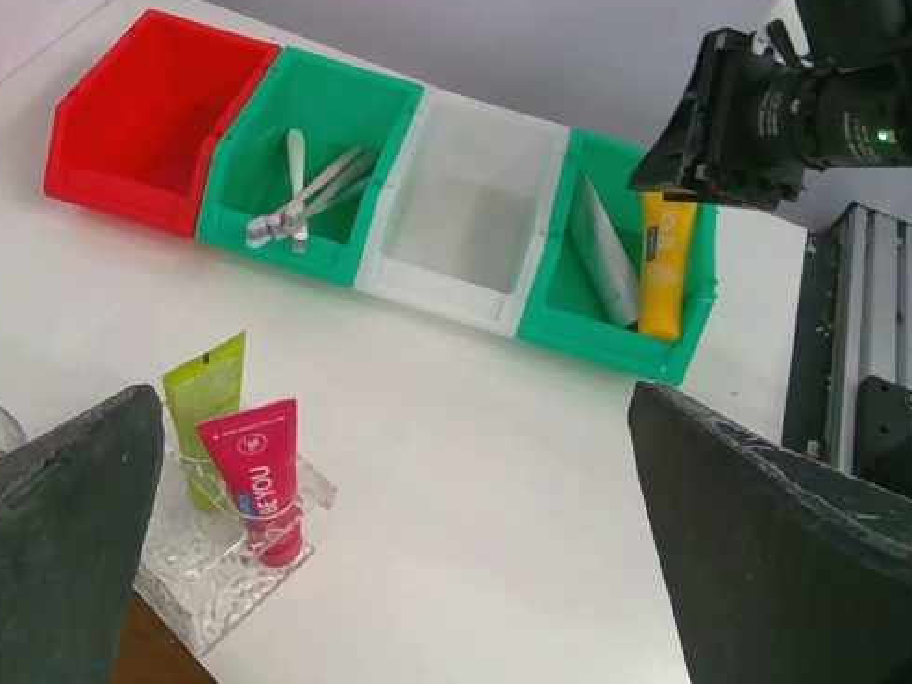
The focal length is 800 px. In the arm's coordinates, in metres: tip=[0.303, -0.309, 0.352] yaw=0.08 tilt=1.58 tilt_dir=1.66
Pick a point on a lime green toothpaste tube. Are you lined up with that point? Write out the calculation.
Lime green toothpaste tube: at (202, 385)
Where the gripper would land if it went straight down: below the picture
Gap right in the picture: about -0.072 m
Gap up in the picture: about 0.133 m
Picture right, in the arm's axes = (cos(yaw), sin(yaw)) = (cos(0.08), sin(0.08)) = (0.997, 0.080)
Picture up, in the arm's axes = (-sin(yaw), cos(yaw)) = (-0.080, 0.997)
Move = gap right * picture right + gap up * picture up = -0.072 * (0.997, 0.080) + 0.133 * (-0.080, 0.997) = (-0.082, 0.127) m
New position = tip + move = (0.303, -0.309) + (-0.082, 0.127) = (0.221, -0.182) m
Distance to move = sqrt((-0.082)^2 + 0.127^2) = 0.151 m
Lined up (within 0.02 m)? 0.151 >= 0.02, so no
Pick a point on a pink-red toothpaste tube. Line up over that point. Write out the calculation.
Pink-red toothpaste tube: at (252, 437)
Where the gripper would land if it went straight down: below the picture
Gap right in the picture: about -0.045 m
Gap up in the picture: about 0.106 m
Picture right, in the arm's axes = (cos(yaw), sin(yaw)) = (cos(0.08), sin(0.08)) = (0.997, 0.080)
Picture up, in the arm's axes = (-sin(yaw), cos(yaw)) = (-0.080, 0.997)
Move = gap right * picture right + gap up * picture up = -0.045 * (0.997, 0.080) + 0.106 * (-0.080, 0.997) = (-0.053, 0.102) m
New position = tip + move = (0.303, -0.309) + (-0.053, 0.102) = (0.250, -0.207) m
Distance to move = sqrt((-0.053)^2 + 0.102^2) = 0.115 m
Lined up to begin with (within 0.02 m)? 0.115 >= 0.02, so no
